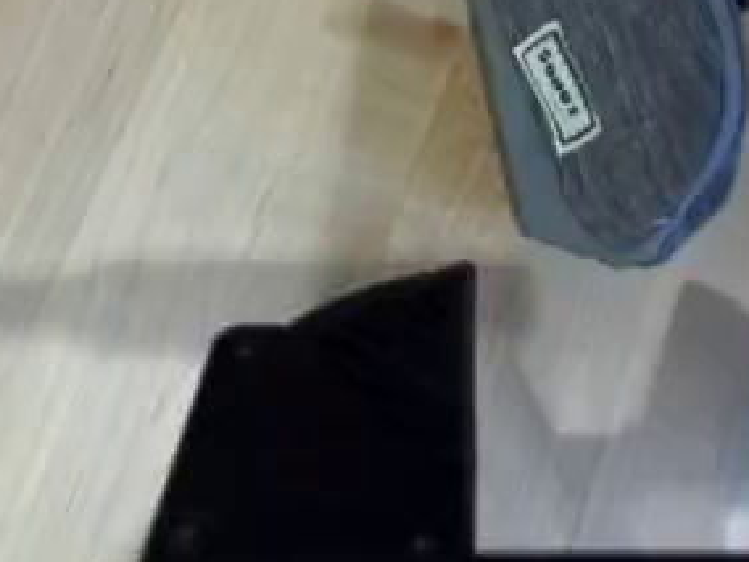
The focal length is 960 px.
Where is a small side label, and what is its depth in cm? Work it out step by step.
Pixel: (544, 59)
Edges: (535, 35), (583, 144)
Size in pixels = √((583 − 535)² + (144 − 35)²) = 119 px
Physical size ≈ 3.7 cm
Depth = focal length × physical size / size in pixels = 960 × 3.7 / 119 = 29.8 cm
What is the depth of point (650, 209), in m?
0.281
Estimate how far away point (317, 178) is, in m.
0.317
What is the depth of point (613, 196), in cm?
28.9
